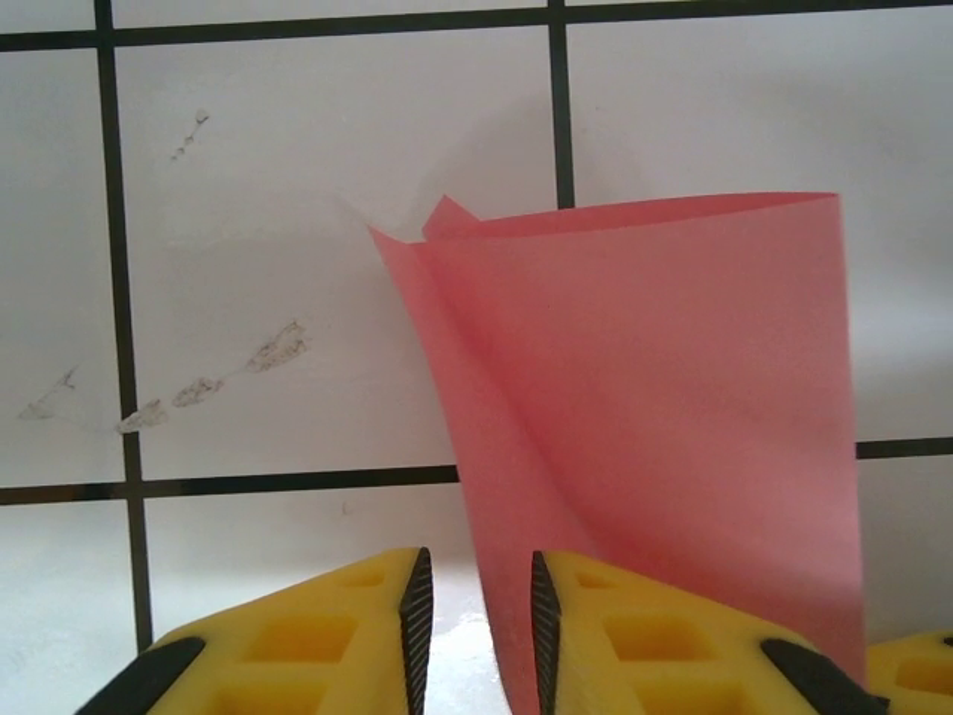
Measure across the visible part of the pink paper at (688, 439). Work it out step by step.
Actual span ≈ 8.8 cm
Endpoints: (457, 459), (851, 426)
Apparent span = √((851 − 457)² + (459 − 426)²) = 395 px
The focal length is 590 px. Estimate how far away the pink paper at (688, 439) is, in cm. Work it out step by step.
Distance = focal length × actual span / apparent span = 590 × 8.8 / 395 = 13.1 cm
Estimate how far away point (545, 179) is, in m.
0.130
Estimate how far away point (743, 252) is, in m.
0.129
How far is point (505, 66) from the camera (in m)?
0.129
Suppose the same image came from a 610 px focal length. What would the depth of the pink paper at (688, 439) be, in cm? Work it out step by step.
Distance = focal length × actual span / apparent span = 610 × 8.8 / 395 = 13.6 cm
